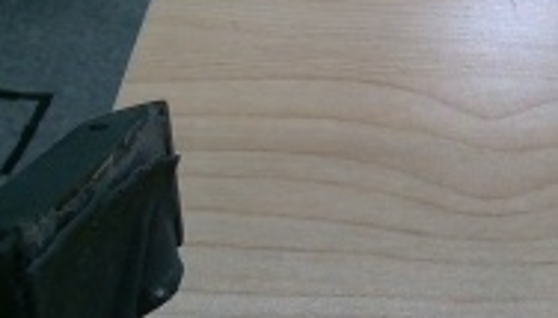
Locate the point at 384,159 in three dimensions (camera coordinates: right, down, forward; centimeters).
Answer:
(2.6, 0.0, 15.6)

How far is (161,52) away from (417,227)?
0.089m

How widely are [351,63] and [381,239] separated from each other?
56mm

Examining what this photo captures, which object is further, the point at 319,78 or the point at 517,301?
the point at 319,78

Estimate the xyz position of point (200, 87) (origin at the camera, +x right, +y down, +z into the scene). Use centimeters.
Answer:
(-2.0, -1.9, 17.5)

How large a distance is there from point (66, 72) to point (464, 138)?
2.549 ft

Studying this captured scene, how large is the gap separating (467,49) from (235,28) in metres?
0.067

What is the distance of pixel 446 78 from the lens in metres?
0.171

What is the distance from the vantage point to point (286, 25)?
0.188 meters

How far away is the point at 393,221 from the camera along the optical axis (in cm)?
14.5

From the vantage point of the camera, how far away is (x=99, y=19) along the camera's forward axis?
92.6 centimetres

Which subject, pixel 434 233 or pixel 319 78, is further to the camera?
pixel 319 78

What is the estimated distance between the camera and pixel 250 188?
154 millimetres

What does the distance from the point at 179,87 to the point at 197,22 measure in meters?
0.027

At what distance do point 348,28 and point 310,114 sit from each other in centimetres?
3.6

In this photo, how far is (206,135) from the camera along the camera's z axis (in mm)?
165

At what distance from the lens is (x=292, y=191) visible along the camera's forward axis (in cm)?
15.2

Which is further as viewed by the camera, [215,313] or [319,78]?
[319,78]

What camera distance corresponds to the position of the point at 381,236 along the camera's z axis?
14.3cm

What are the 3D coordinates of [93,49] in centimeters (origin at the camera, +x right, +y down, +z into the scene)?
(-23.7, -14.5, 89.0)

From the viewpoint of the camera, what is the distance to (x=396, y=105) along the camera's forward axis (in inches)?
6.53
